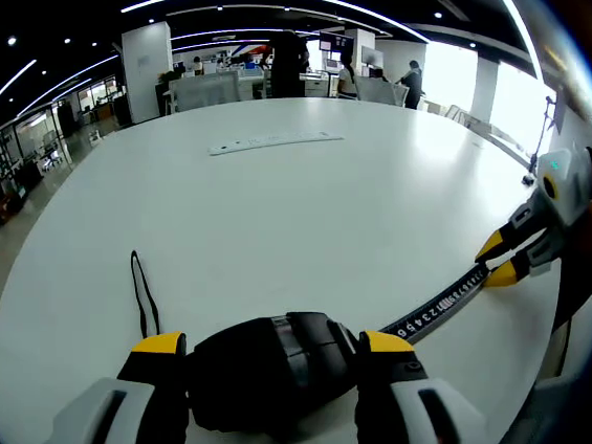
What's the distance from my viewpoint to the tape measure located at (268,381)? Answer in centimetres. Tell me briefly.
Roughly 5.8 centimeters.
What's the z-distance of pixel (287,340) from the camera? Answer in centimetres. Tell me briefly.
Maybe 7.0 centimeters.
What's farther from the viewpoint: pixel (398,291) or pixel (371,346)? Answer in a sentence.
The more distant is pixel (398,291).
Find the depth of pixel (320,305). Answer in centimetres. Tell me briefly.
Estimated at 17.1 centimeters.
